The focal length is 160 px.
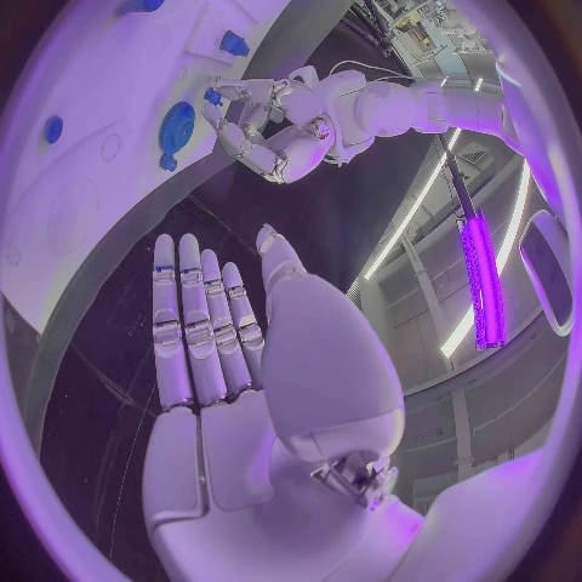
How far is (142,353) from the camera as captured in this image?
1.687 feet

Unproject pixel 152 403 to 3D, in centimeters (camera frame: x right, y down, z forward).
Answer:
(-58.0, 39.4, 50.4)

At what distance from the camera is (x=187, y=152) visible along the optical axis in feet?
0.718

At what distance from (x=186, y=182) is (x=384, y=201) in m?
1.125

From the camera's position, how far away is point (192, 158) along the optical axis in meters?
0.247

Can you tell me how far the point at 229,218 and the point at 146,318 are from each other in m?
0.654

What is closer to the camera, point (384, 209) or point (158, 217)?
point (158, 217)

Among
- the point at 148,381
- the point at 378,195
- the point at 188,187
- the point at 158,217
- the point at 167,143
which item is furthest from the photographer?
the point at 378,195

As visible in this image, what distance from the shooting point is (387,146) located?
2.358 ft

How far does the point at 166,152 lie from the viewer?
0.499 feet

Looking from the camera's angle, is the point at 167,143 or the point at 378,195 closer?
the point at 167,143

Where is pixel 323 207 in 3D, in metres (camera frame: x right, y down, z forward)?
(0.233, -0.408, 0.951)

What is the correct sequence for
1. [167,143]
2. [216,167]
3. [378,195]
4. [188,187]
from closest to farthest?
1. [167,143]
2. [188,187]
3. [216,167]
4. [378,195]

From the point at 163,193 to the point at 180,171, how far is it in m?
0.046

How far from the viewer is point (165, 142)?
0.141 m

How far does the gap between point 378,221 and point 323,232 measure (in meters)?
0.416

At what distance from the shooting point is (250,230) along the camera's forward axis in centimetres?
100.6

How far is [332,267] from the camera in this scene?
47.07 inches

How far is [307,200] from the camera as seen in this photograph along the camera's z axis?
0.921m

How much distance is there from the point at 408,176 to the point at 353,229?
504 mm

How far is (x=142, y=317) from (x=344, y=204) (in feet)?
3.915

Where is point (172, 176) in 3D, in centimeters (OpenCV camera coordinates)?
(-20.3, -16.4, 22.5)

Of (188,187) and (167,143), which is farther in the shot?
(188,187)
